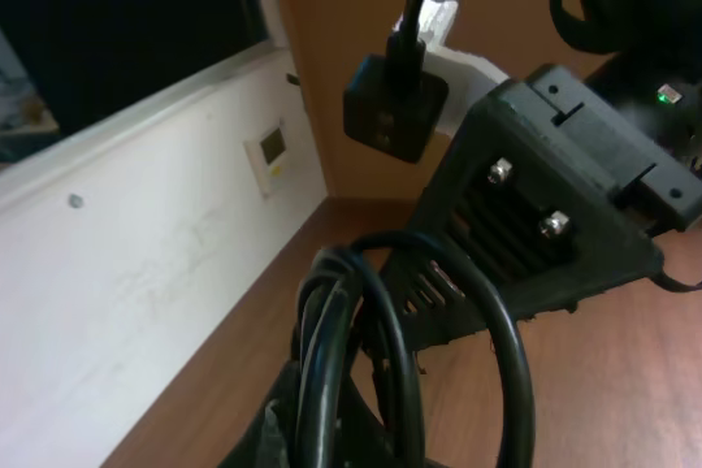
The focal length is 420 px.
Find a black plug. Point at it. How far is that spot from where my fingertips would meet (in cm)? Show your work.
Where the fingertips would meet: pixel (317, 384), depth: about 9.5 cm
Black plug: pixel (394, 95), depth: about 18.1 cm
Ahead = object depth - fingertip depth = 18.1 - 9.5 = 8.6 cm
Right of the fingertips: about 3.2 cm
Down from the fingertips: about -9.4 cm
Straight-line distance = sqrt(ahead^2 + right^2 + down^2) = sqrt(8.6^2 + 3.2^2 + (-9.4)^2) = 13.1 cm
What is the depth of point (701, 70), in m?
0.154
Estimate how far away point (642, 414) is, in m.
0.483
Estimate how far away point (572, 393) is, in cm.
52.2
